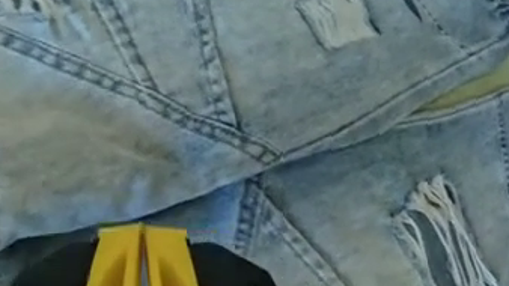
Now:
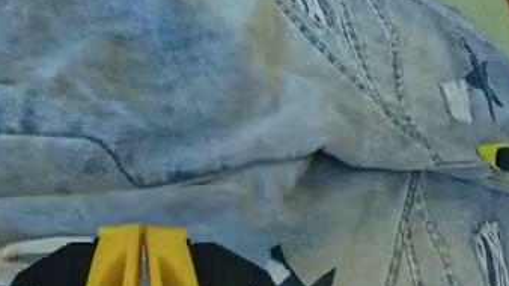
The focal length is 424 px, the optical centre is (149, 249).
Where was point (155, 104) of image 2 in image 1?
out of view
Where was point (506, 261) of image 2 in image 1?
[468, 222]
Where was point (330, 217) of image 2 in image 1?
out of view
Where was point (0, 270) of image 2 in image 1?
out of view
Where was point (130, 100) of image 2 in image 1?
out of view
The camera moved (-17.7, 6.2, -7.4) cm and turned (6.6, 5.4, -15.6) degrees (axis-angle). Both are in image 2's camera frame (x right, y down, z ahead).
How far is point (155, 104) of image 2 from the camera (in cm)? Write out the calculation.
Same point in image 1: out of view, so can't triangulate
Estimated depth ~ 21.1 cm
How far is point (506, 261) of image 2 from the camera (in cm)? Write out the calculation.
Same point in image 1: (468, 222)
Lens distortion: too large to triangulate
Estimated depth ~ 36.3 cm
